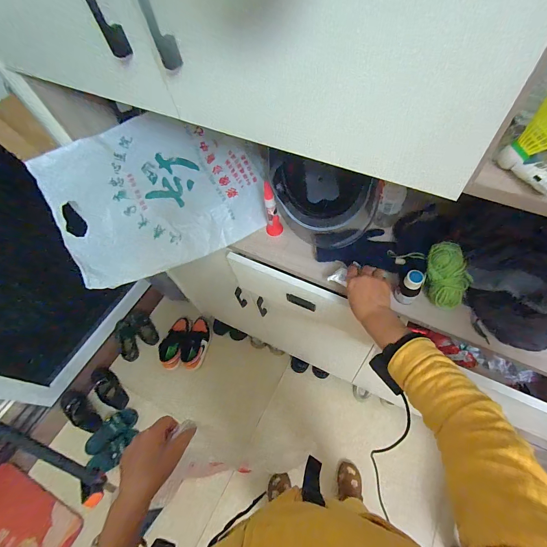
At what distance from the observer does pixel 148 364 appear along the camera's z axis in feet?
4.953

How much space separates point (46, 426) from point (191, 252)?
1421mm

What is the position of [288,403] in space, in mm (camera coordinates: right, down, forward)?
(76, 598, 1361)

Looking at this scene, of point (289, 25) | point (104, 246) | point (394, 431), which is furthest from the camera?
point (394, 431)

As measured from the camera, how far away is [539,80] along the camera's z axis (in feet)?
0.983

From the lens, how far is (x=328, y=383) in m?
1.376

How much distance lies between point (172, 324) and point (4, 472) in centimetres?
91.6

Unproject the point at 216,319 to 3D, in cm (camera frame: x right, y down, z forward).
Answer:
(-28.5, 24.0, 156.8)

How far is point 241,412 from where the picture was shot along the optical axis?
54.75 inches

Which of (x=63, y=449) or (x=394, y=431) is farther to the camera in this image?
(x=63, y=449)

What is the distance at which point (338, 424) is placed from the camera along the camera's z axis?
1.272 m

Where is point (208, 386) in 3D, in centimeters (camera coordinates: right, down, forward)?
(-30.8, 54.9, 147.1)

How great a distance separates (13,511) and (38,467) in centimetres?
16.7

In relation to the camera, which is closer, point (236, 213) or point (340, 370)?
point (236, 213)

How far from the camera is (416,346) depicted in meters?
0.418

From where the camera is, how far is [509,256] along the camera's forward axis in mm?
514

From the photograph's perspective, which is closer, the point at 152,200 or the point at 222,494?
the point at 152,200

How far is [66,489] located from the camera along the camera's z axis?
1.349m

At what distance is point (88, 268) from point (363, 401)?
1.161 meters

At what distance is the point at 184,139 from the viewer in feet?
2.253

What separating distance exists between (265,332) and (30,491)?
120.2cm

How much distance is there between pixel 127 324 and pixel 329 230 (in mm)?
1363

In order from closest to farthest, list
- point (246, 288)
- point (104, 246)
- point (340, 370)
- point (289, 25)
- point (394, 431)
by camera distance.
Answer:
point (104, 246) < point (289, 25) < point (394, 431) < point (340, 370) < point (246, 288)
